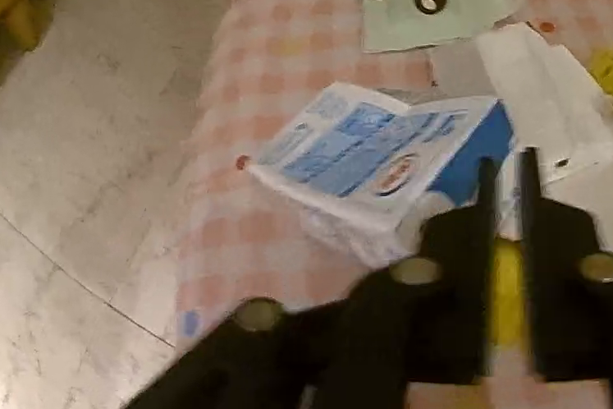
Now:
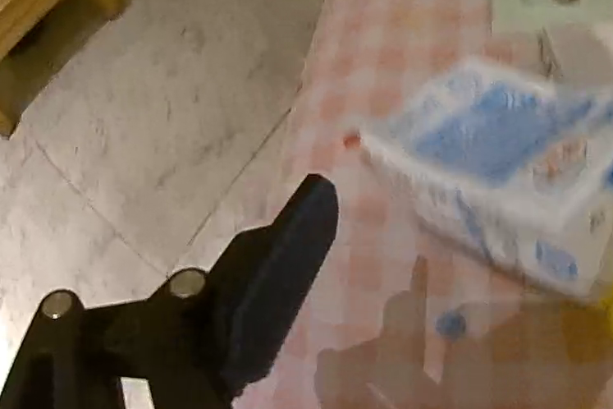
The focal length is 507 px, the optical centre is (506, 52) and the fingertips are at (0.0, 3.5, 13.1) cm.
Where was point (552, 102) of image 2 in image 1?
[404, 118]
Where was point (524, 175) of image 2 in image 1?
[364, 192]
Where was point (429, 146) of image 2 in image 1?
[299, 168]
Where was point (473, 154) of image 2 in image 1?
[333, 173]
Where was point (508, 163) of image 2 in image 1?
[359, 180]
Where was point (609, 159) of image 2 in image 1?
[434, 173]
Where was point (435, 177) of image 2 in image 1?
[301, 197]
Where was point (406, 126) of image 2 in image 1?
[280, 151]
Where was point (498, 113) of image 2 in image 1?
[358, 132]
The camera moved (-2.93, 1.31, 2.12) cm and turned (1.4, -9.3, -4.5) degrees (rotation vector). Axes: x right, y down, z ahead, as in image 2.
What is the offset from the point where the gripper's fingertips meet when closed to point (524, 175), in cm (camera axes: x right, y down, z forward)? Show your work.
In image 1: (364, 192)
Lens distortion: too large to triangulate
Depth by eye ≈ 14.5 cm
Right of the camera = (x - centre x) × depth / focal length = (524 - 506) × 14.5 / 507 = 0.5 cm
Down from the camera = (y - centre y) × depth / focal length = (175 - 52) × 14.5 / 507 = 3.5 cm
From the fingertips = (right, down, depth) - fingertips = (0.5, 3.5, 14.5) - (0.0, 3.5, 13.1) = (0.5, 0.0, 1.4) cm
Is that point where the fingertips would close? maybe
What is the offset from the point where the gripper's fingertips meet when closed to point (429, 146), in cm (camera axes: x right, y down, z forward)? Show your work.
In image 1: (299, 168)
Lens distortion: too large to triangulate
Depth by eye ≈ 17.6 cm
Right of the camera = (x - centre x) × depth / focal length = (429 - 506) × 17.6 / 507 = -2.7 cm
Down from the camera = (y - centre y) × depth / focal length = (146 - 52) × 17.6 / 507 = 3.3 cm
From the fingertips = (right, down, depth) - fingertips = (-2.7, 3.3, 17.6) - (0.0, 3.5, 13.1) = (-2.7, -0.2, 4.5) cm
Is that point where the fingertips would close? no
